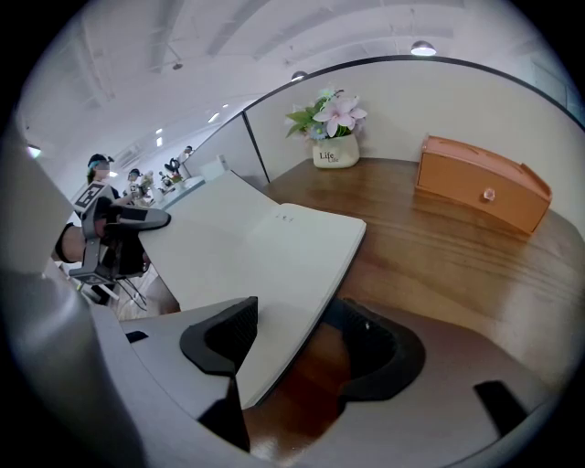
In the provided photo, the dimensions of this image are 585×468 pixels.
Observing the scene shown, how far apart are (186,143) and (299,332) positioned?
5.522 m

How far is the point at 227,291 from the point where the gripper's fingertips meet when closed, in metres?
0.062

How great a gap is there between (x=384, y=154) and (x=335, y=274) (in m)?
0.372

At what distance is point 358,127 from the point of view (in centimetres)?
27.3

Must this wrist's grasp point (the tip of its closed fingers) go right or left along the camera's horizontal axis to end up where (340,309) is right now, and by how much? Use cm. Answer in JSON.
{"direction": "right", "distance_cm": 4.3}

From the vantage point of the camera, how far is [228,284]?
119 millimetres

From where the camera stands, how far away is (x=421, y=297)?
3.43 inches

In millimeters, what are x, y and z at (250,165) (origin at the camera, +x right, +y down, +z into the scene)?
(-268, -362, 694)

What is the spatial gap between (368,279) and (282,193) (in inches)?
9.59

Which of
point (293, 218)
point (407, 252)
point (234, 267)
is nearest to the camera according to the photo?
point (407, 252)

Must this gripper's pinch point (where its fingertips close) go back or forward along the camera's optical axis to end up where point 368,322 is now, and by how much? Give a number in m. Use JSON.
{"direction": "back", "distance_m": 0.043}

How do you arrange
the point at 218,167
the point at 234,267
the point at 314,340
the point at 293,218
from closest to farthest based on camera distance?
the point at 314,340, the point at 234,267, the point at 293,218, the point at 218,167

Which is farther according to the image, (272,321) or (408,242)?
(408,242)

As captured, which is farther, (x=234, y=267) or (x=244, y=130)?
(x=244, y=130)

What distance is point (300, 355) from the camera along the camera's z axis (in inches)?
3.35

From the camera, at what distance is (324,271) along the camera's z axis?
0.385 ft

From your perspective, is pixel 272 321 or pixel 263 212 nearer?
pixel 272 321

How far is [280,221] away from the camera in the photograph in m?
0.191

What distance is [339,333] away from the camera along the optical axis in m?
0.091

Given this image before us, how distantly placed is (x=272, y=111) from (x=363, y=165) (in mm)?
388

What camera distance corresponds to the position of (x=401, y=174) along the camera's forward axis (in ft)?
0.782

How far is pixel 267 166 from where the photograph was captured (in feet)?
2.042

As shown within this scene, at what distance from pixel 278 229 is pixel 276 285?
0.078 meters

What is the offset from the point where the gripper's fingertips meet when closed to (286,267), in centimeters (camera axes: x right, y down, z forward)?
(-0.6, -1.8, 2.6)

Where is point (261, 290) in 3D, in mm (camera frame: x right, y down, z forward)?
(-35, 55, 120)

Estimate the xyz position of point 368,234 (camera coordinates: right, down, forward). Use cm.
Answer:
(8.2, 0.4, 15.3)

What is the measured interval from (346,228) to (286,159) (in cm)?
48.7
